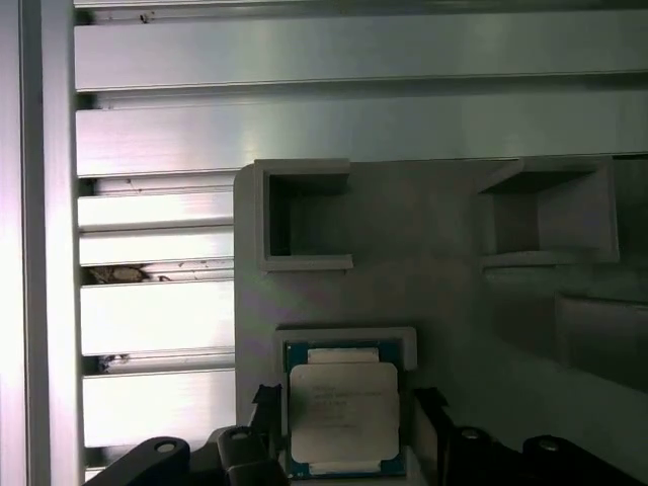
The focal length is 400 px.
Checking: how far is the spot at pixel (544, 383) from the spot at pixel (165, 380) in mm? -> roughly 168 mm
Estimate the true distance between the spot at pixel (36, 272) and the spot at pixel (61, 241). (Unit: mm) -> roughly 18 mm
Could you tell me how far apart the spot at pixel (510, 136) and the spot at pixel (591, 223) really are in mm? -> roughly 60 mm
